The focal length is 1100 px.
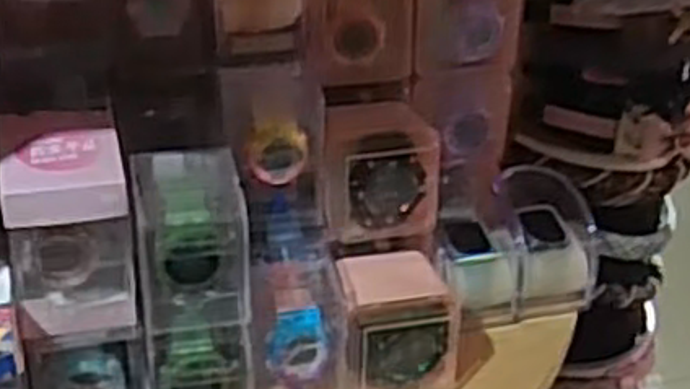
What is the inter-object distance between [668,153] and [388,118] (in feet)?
0.870

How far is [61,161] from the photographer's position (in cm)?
59.5

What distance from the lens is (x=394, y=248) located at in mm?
759

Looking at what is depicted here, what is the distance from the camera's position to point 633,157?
34.14 inches

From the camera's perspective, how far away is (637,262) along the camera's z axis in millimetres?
929

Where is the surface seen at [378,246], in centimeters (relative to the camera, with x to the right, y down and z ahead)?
(2.3, 3.6, 75.5)

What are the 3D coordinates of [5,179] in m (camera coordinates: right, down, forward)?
(-0.177, -0.007, 0.578)

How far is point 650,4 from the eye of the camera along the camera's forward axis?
31.68 inches

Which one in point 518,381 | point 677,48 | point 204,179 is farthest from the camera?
point 677,48

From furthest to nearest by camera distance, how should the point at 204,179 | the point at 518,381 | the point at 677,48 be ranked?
the point at 677,48, the point at 518,381, the point at 204,179

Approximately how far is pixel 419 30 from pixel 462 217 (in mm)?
143

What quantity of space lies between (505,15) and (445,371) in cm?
25.3

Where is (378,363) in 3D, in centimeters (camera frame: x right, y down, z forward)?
(2.1, 10.7, 69.2)

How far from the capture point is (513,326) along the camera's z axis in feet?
2.566

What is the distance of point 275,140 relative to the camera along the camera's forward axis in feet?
2.290

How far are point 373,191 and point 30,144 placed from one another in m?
0.223

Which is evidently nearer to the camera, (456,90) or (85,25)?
(85,25)

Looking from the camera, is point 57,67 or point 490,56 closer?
point 57,67

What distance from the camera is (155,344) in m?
0.656

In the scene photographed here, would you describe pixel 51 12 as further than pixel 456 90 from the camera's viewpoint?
No

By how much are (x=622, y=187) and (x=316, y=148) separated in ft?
0.991

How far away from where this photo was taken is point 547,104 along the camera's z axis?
2.883ft

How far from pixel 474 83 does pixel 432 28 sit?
0.053 metres
